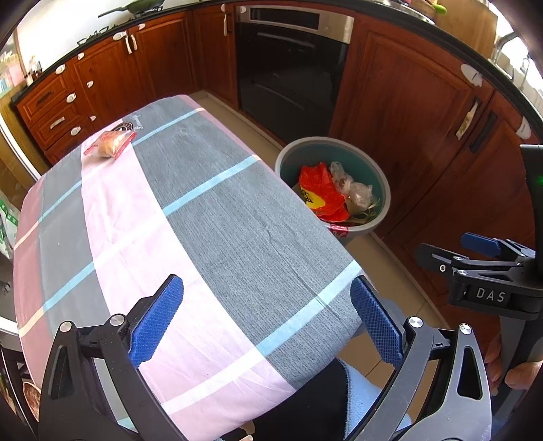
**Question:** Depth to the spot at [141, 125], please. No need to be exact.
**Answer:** 37 centimeters

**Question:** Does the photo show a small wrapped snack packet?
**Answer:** yes

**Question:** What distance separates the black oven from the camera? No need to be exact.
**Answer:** 62 centimeters

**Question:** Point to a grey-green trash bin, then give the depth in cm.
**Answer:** [383, 193], 37 centimeters

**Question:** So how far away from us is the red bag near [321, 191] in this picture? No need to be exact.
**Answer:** 43 centimeters

